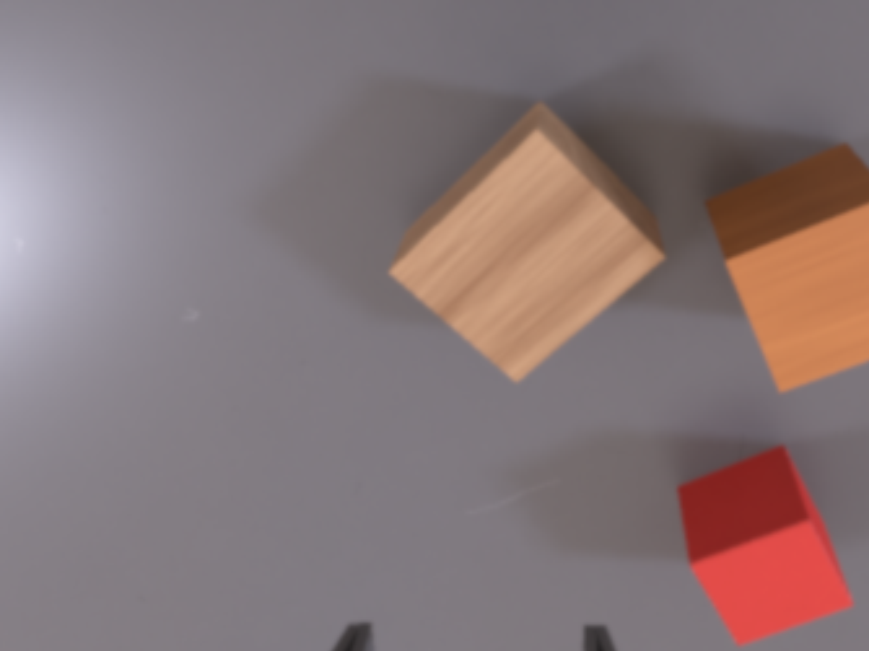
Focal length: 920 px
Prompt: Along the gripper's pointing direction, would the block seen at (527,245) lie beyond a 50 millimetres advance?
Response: Yep.

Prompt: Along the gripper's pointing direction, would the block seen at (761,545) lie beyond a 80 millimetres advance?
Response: Yep.

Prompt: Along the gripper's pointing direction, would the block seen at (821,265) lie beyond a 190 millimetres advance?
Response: Nope.

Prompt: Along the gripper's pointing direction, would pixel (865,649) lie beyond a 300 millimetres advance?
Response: Nope.

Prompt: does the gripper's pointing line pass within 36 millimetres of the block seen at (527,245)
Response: Yep.

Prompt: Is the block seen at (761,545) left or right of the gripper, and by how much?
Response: From here, 6 centimetres right.

